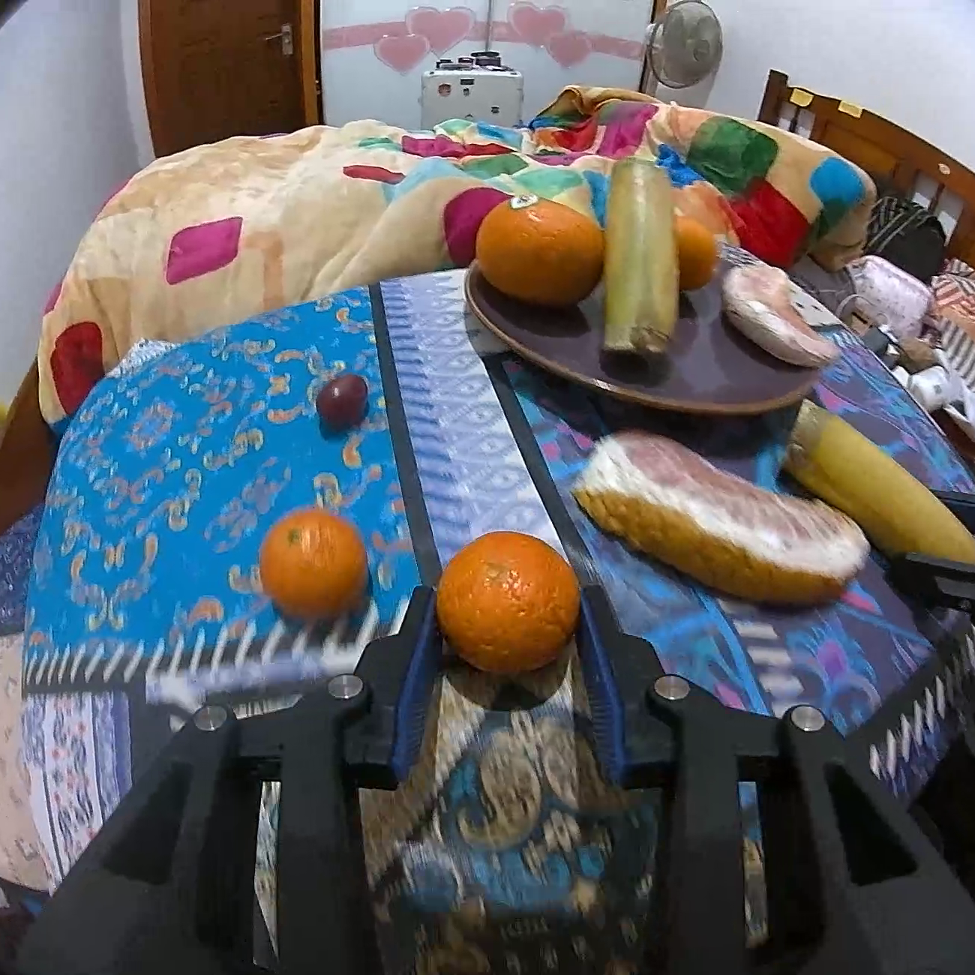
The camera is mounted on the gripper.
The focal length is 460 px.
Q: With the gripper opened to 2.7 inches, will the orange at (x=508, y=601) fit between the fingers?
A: yes
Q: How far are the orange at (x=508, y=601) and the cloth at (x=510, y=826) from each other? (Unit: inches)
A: I get 2.4 inches.
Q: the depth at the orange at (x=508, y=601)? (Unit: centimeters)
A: Depth: 10.2 centimeters.
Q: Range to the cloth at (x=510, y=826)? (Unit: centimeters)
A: About 9.4 centimeters from the camera.
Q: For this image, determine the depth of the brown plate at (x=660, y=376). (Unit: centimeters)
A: It's about 19.8 centimeters away.
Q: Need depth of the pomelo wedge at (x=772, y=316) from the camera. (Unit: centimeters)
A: The depth is 19.9 centimeters.
